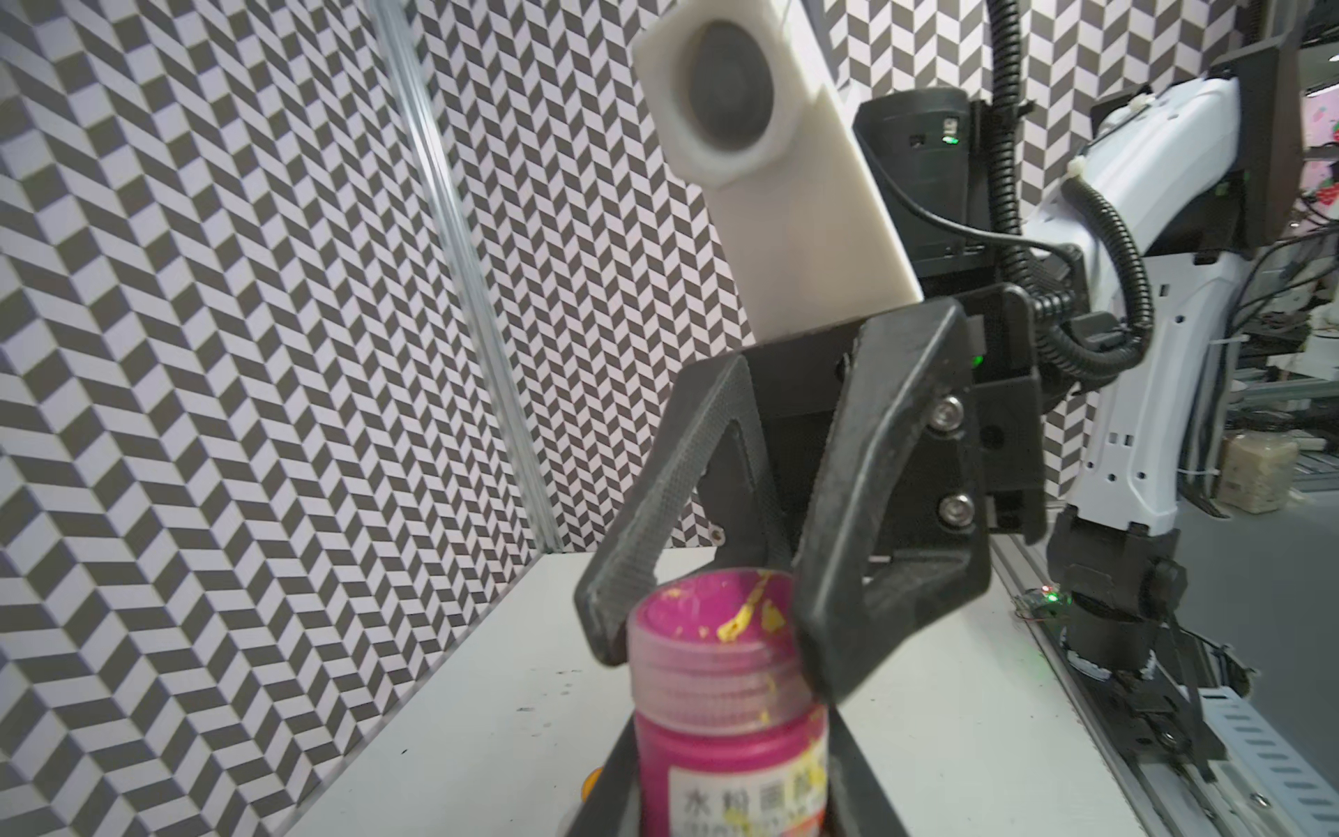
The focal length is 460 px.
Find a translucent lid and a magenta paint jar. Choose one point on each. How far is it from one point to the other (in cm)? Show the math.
Translucent lid: pixel (713, 655), depth: about 6.7 cm
Magenta paint jar: pixel (727, 719), depth: about 6.6 cm
Difference in the image plane: about 0.8 cm
Depth difference = 6.7 - 6.6 = 0.1 cm
Total distance = sqrt(difference in the image plane^2 + depth difference^2) = sqrt(0.8^2 + 0.1^2) = 0.8 cm
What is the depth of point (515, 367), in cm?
76.2
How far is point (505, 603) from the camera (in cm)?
68.4
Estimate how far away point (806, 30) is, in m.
0.10
